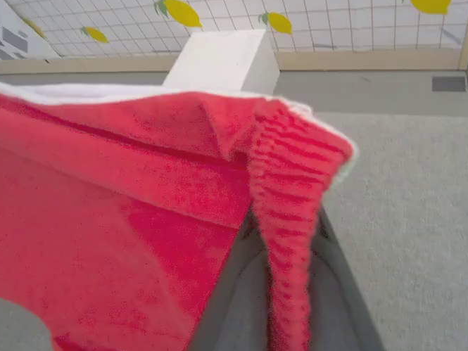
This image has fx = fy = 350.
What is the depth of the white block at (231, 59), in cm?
82.9
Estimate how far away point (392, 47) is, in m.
0.726
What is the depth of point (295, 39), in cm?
78.6
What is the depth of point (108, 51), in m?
1.003
